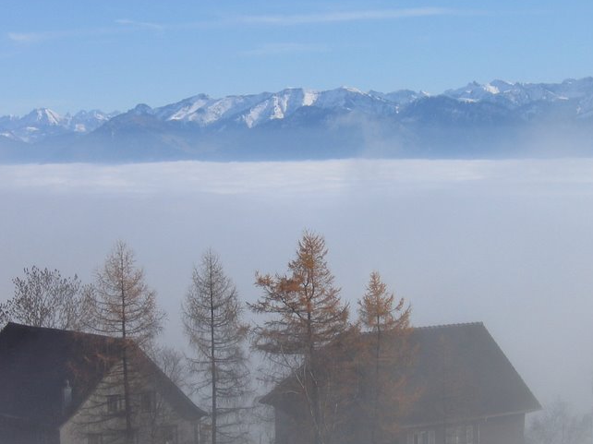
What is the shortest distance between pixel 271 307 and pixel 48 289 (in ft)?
121

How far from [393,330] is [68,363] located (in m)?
18.1

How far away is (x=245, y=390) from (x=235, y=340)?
11.5 feet

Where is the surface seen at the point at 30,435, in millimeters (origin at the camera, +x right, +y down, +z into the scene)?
(-14863, 11900, 53062)

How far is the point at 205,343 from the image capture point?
48222 mm

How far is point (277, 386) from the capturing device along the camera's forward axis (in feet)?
166

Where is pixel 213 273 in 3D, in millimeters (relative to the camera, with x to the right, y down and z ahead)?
(-4147, 2604, 48244)

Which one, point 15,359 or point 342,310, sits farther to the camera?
point 15,359

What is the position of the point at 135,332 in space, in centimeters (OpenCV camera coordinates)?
(-803, 553, 4773)

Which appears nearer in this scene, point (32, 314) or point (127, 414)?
point (127, 414)

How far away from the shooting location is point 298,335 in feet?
155

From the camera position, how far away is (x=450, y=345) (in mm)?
55713

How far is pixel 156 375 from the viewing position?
51574mm

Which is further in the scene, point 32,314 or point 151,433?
point 32,314

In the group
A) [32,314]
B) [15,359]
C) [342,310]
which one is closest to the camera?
[342,310]

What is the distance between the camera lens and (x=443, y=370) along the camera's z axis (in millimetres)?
52524

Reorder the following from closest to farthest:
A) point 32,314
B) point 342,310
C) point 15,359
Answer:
point 342,310, point 15,359, point 32,314

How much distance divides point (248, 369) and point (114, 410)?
24.0 ft

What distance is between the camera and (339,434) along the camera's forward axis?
49.9m

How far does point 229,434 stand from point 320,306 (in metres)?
8.72

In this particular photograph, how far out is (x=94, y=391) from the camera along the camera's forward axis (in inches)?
2021

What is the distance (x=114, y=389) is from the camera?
52.1 metres

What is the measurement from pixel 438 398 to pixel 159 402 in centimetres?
1532
